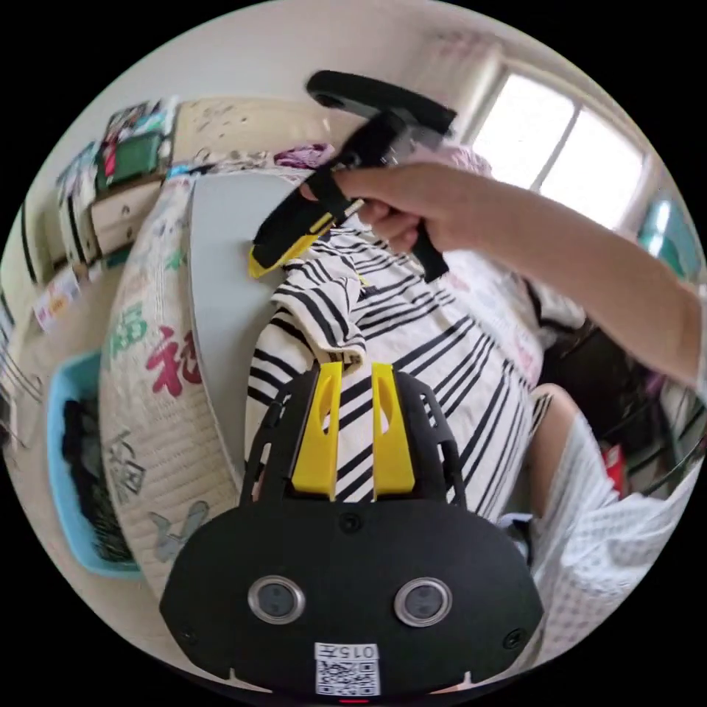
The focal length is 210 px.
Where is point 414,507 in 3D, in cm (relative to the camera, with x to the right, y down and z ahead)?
(1.7, 4.2, 4.9)

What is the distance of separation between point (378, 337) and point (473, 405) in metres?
0.19

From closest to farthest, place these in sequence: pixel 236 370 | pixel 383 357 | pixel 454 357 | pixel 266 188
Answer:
pixel 236 370
pixel 383 357
pixel 454 357
pixel 266 188

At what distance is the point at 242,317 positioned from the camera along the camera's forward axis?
24.0cm

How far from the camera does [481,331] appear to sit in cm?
47.5

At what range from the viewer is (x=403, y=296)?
1.309ft

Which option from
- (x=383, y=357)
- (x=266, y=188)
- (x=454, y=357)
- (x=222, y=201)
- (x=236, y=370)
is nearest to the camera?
(x=236, y=370)

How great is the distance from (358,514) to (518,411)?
0.45 m

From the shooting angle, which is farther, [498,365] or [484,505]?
[498,365]

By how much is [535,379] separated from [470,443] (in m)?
0.52

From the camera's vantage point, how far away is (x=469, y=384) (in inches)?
12.66

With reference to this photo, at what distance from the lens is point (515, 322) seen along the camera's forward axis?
693 mm

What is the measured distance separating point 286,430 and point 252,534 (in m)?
0.04

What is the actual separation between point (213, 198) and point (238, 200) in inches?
3.95

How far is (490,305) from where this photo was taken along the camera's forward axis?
2.126 ft

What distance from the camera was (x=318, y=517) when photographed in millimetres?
47

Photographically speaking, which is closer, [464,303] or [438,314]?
[438,314]

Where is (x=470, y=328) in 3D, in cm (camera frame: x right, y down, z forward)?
(27.9, -7.7, 45.3)

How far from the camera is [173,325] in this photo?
0.689ft

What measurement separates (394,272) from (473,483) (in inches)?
17.23

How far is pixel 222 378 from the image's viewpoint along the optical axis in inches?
7.37

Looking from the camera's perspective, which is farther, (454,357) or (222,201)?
(222,201)

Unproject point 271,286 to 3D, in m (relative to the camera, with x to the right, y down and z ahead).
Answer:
(-0.128, -0.112, 0.287)
